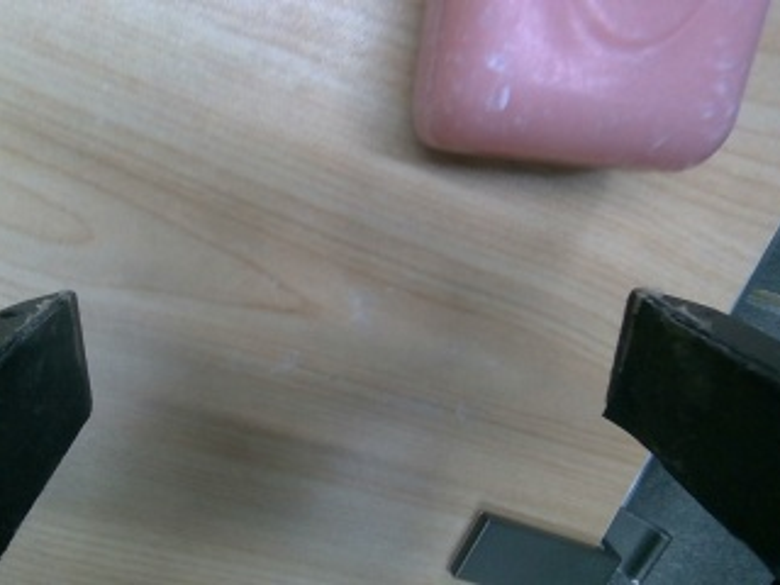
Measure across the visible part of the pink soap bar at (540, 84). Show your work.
Physical span ~ 5.2 cm
Opposite edges: (418, 84), (744, 84)
Apparent span = 744 - 418 = 326 px
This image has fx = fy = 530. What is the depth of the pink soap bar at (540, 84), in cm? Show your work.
Distance = focal length * physical span / apparent span = 530 * 5.2 / 326 = 8.5 cm
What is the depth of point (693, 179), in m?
0.12
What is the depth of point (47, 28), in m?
0.10
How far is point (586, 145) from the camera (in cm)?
8.8
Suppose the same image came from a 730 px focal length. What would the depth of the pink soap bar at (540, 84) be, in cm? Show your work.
Distance = focal length * physical span / apparent span = 730 * 5.2 / 326 = 11.6 cm
